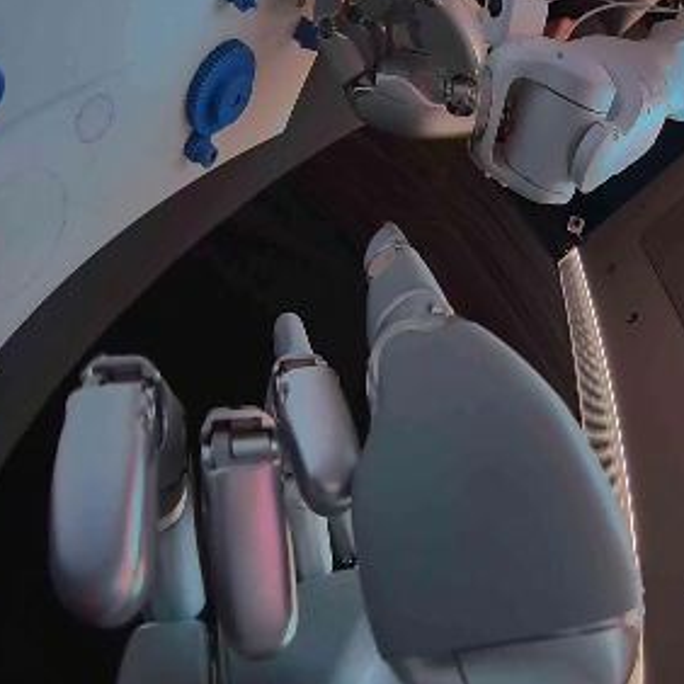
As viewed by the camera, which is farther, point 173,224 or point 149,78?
point 173,224

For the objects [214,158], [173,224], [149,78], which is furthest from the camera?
[173,224]

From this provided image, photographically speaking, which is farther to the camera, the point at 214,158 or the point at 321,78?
the point at 321,78

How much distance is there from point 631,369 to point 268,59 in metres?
2.063

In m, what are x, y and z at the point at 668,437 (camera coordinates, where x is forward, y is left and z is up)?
(1.019, -1.523, -0.335)

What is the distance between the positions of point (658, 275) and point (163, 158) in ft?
8.496

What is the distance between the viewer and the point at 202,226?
0.383 metres

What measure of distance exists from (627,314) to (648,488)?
1044mm

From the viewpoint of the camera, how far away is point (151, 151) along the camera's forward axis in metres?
0.198

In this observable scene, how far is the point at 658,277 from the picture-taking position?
1.517 meters

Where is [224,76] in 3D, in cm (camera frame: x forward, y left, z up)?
(19.5, 8.4, 14.6)

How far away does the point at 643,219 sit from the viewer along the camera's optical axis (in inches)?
73.21

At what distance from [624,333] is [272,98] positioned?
2.206 m

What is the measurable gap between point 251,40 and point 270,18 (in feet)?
0.066

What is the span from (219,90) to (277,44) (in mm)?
81

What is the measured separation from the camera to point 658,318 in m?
1.383

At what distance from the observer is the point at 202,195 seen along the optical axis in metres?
0.330

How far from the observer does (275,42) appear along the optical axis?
235 millimetres

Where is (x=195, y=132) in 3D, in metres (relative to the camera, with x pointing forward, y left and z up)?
(0.225, 0.115, 0.129)

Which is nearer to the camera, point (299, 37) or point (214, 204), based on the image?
point (299, 37)

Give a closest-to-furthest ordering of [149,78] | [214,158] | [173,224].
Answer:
[149,78]
[214,158]
[173,224]

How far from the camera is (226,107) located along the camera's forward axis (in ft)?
0.697

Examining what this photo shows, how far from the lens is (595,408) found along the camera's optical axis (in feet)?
4.725
